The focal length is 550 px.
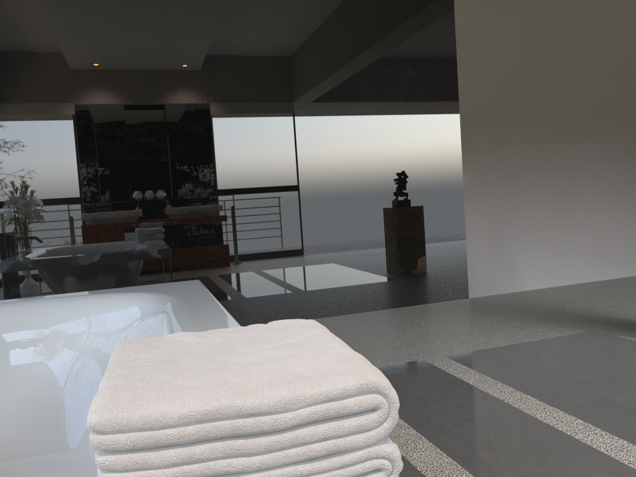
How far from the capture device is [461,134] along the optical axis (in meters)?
4.13

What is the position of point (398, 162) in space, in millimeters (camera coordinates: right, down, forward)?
(580, -509, 3973)

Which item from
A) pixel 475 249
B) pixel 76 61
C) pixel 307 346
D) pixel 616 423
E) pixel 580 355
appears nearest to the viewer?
pixel 307 346

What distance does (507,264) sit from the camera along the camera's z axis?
14.1 feet

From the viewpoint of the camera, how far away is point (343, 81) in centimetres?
382

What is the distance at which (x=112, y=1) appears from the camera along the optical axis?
3.35 metres

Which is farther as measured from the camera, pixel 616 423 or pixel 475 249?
pixel 475 249

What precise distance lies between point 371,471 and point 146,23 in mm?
3421

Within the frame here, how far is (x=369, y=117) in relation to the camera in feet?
12.8

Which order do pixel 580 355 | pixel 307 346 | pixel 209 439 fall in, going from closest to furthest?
pixel 209 439, pixel 307 346, pixel 580 355

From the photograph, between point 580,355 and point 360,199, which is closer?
point 580,355

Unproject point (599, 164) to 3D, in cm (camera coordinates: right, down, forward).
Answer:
(232, -56, 454)

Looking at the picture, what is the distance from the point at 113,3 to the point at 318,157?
158cm

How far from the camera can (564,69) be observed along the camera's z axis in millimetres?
4395

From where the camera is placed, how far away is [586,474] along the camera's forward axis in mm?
1541

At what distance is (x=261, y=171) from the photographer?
3665 mm

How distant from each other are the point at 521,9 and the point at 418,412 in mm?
3462

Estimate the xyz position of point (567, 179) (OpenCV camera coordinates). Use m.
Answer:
(2.01, -0.43, 4.44)

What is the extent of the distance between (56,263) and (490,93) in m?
3.26

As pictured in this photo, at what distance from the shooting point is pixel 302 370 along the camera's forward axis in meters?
0.59

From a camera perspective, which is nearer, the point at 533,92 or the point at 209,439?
the point at 209,439

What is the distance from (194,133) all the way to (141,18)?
76 centimetres

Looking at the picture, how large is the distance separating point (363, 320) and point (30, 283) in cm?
206
